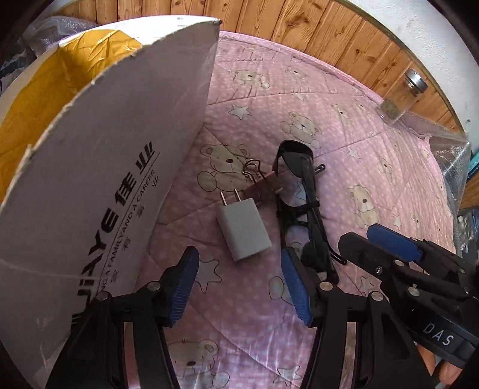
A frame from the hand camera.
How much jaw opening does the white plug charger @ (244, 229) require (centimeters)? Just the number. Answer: 3.4
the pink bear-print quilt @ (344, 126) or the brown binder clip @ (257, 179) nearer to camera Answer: brown binder clip
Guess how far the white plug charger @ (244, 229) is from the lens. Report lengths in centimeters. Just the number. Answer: 14.5
